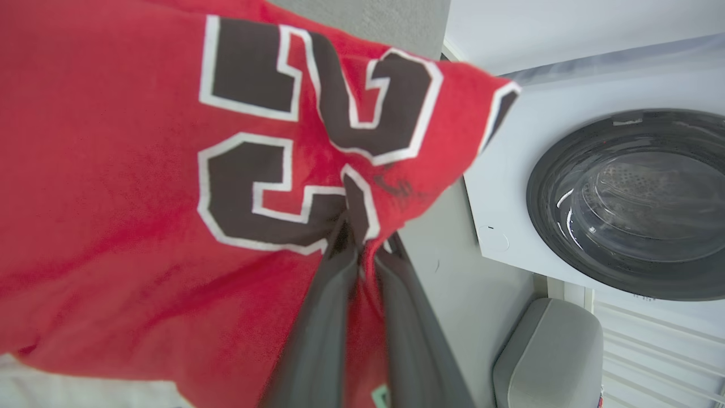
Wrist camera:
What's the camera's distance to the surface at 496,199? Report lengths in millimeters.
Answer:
The surface at 496,199 sits about 870 millimeters away.
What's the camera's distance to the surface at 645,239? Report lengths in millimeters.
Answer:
The surface at 645,239 sits about 657 millimeters away.
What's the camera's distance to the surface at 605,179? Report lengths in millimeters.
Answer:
The surface at 605,179 sits about 655 millimeters away.
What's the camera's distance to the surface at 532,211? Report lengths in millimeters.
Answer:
The surface at 532,211 sits about 780 millimeters away.
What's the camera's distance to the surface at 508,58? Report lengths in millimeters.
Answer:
The surface at 508,58 sits about 764 millimeters away.
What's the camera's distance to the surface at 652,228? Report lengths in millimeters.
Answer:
The surface at 652,228 sits about 638 millimeters away.
